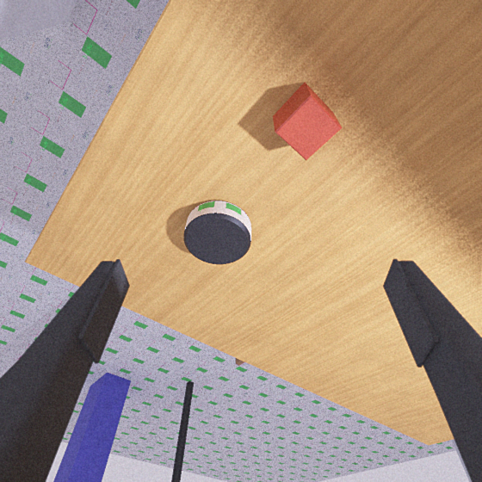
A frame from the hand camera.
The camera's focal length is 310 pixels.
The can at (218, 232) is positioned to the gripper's left.
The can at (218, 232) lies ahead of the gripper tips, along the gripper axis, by 22 cm.
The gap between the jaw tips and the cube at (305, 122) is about 22 cm.
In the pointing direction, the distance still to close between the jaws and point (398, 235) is 26 cm.
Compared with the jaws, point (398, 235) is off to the right.
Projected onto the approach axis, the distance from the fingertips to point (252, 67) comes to 25 cm.
